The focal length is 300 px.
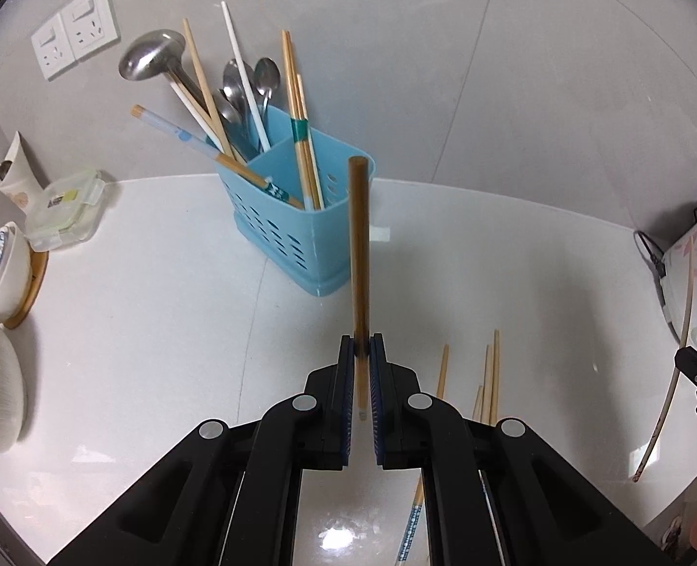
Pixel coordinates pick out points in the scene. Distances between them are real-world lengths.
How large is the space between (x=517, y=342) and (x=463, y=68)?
29.5cm

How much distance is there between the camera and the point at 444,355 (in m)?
0.281

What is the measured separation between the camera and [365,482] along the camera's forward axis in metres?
0.226

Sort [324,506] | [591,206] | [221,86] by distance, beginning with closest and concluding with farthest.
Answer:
[324,506]
[221,86]
[591,206]

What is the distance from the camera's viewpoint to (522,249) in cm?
34.4

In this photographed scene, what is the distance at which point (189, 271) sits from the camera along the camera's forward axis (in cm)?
31.4

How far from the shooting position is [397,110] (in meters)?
0.285

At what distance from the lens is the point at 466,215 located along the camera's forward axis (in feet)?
1.192

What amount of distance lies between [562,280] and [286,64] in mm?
405

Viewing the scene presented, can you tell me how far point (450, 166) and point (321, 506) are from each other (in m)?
0.407

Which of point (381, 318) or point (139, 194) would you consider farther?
point (139, 194)

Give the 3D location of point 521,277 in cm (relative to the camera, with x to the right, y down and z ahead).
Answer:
(21.2, -0.6, 32.5)

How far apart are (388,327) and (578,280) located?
28.3cm

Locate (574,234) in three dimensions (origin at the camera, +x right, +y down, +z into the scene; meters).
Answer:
(0.348, -0.072, 0.363)

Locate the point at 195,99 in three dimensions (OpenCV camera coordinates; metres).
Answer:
(-0.134, -0.157, 0.200)

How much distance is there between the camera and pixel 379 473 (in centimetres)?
23.0

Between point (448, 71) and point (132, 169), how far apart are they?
0.465 m

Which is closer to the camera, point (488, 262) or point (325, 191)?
point (325, 191)

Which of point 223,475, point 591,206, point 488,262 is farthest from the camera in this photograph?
point 591,206

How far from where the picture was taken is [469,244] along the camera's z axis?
34.3 cm

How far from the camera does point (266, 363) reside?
0.898ft

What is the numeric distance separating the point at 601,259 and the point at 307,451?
49.9 centimetres
